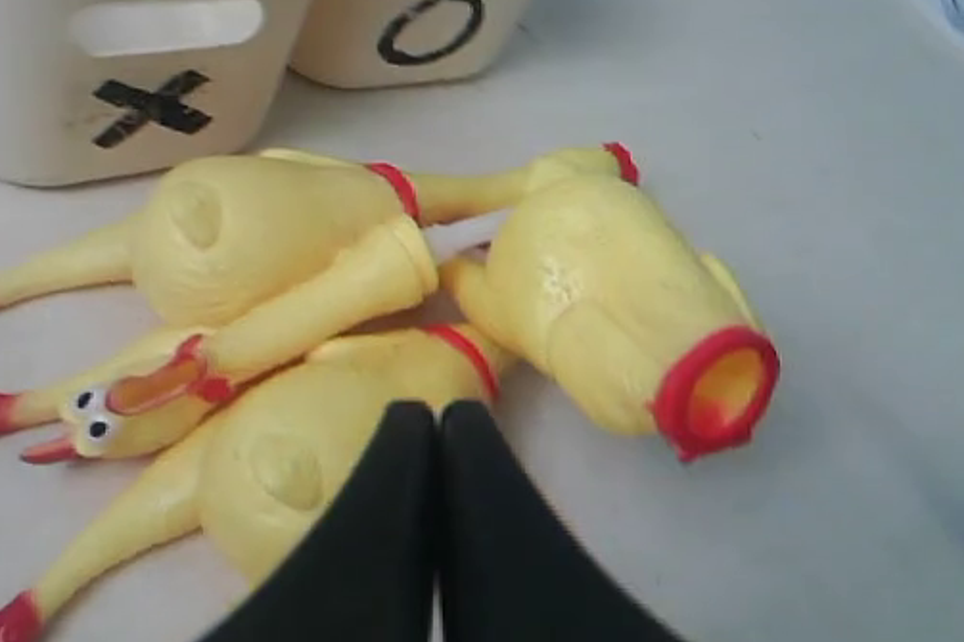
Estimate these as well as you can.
Q1. Which way is the small chicken at pixel (593, 288), left or right of the gripper jaws?
A1. Going by the photo, right.

Q2. i need the depth for the small chicken at pixel (593, 288)
Use mm.
A2. The camera is 349mm from the small chicken at pixel (593, 288).

